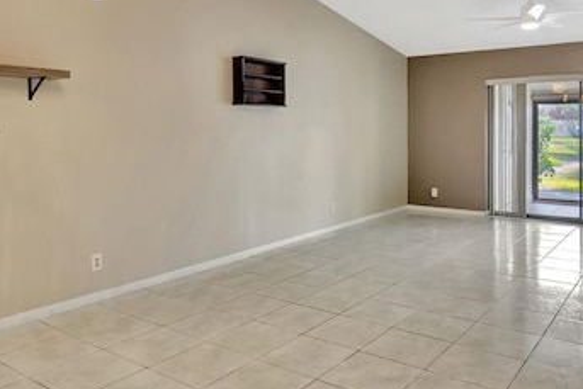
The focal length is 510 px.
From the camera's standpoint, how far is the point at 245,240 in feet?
17.3

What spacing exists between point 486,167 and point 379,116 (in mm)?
1725

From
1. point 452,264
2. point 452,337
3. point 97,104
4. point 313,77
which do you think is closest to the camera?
point 452,337

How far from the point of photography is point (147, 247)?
4.40 metres

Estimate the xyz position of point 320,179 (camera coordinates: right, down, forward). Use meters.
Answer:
(0.35, -0.20, 6.14)

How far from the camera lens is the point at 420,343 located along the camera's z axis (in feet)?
10.4

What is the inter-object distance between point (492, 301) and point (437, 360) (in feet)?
3.77

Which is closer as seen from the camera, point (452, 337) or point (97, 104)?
point (452, 337)

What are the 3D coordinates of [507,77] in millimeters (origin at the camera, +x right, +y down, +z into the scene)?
(3046, -1651, 6920)

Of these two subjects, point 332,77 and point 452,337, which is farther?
point 332,77

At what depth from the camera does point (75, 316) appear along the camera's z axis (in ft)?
12.6

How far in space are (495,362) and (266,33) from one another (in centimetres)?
374

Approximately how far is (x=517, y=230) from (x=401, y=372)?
4.26 meters

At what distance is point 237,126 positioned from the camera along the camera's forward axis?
16.5ft

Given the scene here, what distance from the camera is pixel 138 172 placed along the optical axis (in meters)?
4.27

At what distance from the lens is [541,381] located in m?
2.67

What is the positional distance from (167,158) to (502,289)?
2961mm

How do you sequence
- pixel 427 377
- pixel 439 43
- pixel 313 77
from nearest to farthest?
pixel 427 377, pixel 313 77, pixel 439 43

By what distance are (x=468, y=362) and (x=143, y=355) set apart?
6.03 ft

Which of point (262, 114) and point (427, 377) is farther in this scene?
point (262, 114)

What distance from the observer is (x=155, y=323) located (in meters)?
3.64

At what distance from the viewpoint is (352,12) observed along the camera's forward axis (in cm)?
612

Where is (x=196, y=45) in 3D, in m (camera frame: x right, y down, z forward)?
(-0.85, -1.35, 4.56)
